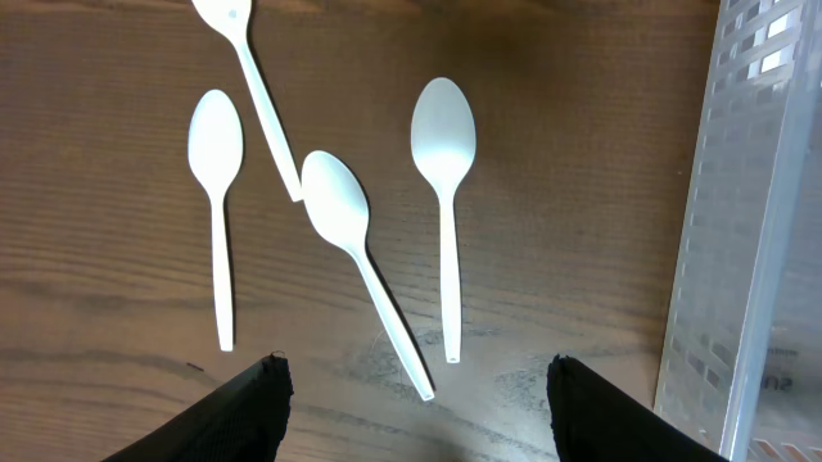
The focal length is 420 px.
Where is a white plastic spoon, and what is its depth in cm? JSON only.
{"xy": [215, 132], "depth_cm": 26.1}
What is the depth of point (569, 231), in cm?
24.0
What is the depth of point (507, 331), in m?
0.252
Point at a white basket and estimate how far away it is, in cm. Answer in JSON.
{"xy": [746, 297], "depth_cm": 15.2}
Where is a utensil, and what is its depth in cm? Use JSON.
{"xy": [335, 196], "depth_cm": 25.5}
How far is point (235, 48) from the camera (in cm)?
25.3
